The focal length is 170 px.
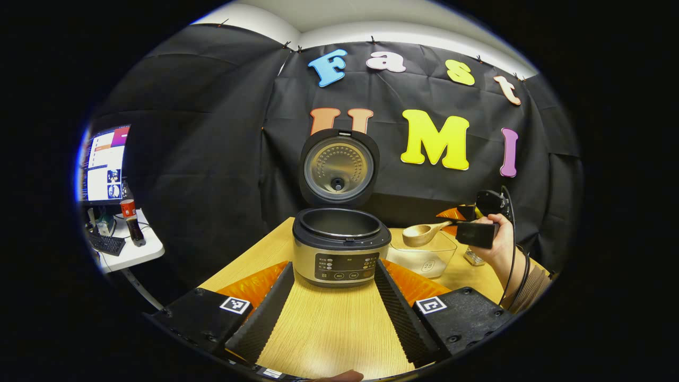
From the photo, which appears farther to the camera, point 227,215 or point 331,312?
point 227,215

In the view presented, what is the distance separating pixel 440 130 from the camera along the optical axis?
59.8cm

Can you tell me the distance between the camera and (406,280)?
102mm

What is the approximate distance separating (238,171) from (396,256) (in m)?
0.781

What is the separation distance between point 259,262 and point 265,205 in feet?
1.689

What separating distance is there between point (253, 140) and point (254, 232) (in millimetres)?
559

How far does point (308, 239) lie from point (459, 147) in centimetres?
73.5

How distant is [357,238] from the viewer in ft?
0.949

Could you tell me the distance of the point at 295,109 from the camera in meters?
0.763

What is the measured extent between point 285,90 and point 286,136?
13.72 inches

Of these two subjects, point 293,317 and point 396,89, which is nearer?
point 293,317

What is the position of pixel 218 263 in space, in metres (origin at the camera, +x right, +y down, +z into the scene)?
(-0.637, 0.425, 0.650)

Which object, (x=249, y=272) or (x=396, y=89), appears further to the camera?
(x=396, y=89)

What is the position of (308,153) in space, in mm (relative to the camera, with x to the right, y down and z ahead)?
(-74, -113, 405)

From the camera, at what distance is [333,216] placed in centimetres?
43.4

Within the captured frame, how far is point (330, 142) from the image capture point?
402 mm

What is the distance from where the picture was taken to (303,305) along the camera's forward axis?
244 mm

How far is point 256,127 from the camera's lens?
29.55 inches

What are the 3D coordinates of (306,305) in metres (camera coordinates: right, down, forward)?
(-0.059, 0.240, 0.246)

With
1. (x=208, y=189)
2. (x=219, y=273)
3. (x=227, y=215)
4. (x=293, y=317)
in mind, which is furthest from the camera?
(x=227, y=215)

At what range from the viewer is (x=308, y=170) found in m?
0.428

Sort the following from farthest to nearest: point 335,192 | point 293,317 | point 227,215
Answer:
point 227,215 > point 335,192 > point 293,317

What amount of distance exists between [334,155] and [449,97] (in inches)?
27.30
